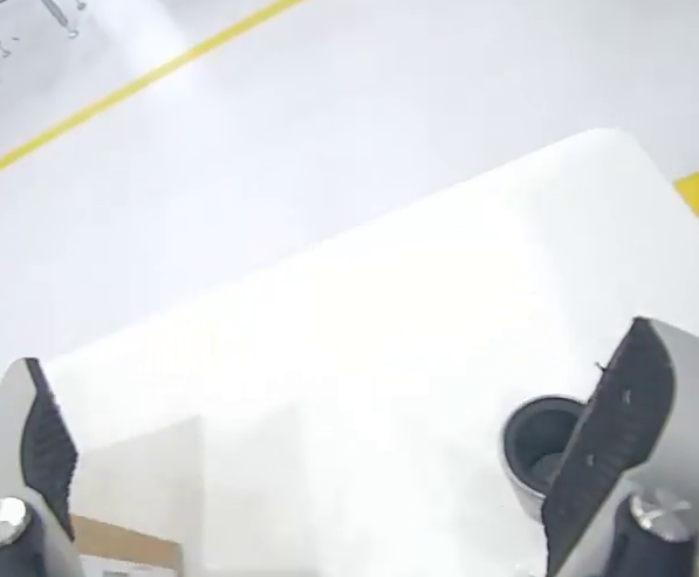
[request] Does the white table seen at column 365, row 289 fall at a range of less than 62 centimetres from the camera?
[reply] yes
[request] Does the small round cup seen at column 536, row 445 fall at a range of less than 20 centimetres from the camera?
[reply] no
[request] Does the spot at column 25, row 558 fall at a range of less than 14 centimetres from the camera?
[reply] yes
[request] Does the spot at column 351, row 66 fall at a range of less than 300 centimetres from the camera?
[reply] yes
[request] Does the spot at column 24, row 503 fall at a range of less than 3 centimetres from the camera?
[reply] no
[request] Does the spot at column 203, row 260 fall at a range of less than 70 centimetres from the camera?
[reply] no
